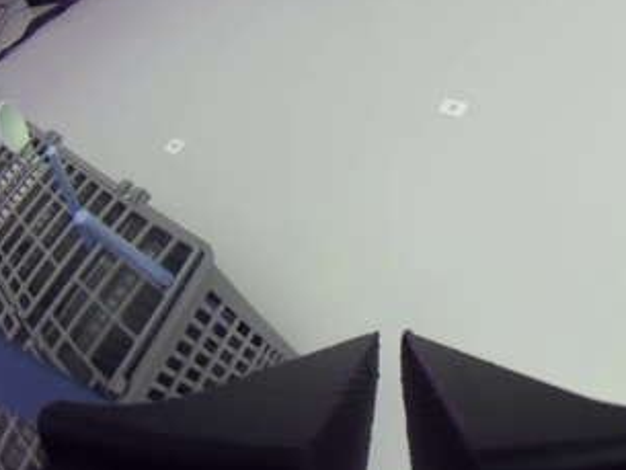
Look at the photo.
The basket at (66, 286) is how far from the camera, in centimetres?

16.9cm.

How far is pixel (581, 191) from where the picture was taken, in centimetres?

26.0cm.

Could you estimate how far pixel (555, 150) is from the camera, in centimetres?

28.1cm.

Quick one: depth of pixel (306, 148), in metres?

0.345m.

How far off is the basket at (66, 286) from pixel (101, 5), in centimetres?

72.2cm.

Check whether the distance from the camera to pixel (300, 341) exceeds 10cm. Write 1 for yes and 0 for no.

1

